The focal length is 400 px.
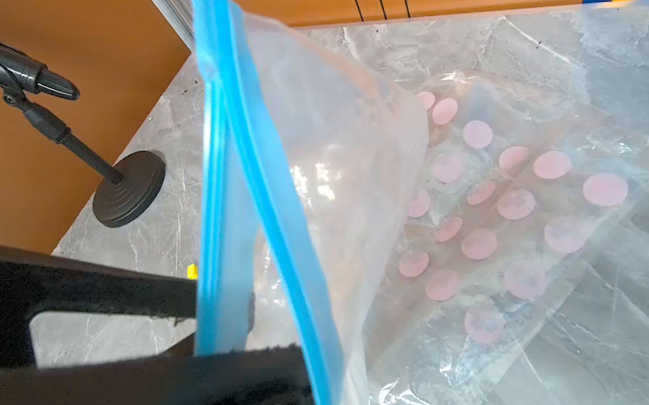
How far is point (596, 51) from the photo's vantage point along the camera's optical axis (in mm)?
381

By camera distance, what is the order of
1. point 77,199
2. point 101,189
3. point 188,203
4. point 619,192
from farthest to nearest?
point 77,199 → point 101,189 → point 188,203 → point 619,192

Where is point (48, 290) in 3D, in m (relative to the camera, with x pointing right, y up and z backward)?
(-0.065, -0.019, -0.093)

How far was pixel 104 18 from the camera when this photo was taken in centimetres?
62.5

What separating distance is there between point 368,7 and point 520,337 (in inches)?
17.92

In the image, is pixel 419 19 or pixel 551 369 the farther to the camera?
pixel 419 19

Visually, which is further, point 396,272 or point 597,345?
point 396,272

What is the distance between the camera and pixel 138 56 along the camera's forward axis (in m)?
0.679

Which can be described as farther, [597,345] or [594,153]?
[594,153]

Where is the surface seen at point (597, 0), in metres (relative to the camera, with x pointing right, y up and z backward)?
(0.296, 0.204, -0.435)

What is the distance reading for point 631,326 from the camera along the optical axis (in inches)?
10.21

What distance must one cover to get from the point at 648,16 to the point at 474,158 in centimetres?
21.0

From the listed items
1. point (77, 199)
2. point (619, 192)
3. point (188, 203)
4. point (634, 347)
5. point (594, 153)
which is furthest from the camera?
point (77, 199)

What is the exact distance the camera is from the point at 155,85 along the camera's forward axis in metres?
0.710

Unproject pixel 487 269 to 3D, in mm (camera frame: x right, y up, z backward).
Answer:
(122, -47, -297)

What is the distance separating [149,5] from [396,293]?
2.075 feet

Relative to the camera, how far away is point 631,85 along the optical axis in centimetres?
34.8

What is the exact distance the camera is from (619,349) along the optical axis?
0.256 meters

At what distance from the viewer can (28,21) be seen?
544 millimetres

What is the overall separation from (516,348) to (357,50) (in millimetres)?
386

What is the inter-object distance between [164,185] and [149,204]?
3.0 centimetres

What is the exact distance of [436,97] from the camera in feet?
1.351

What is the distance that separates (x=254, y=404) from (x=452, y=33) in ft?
1.578
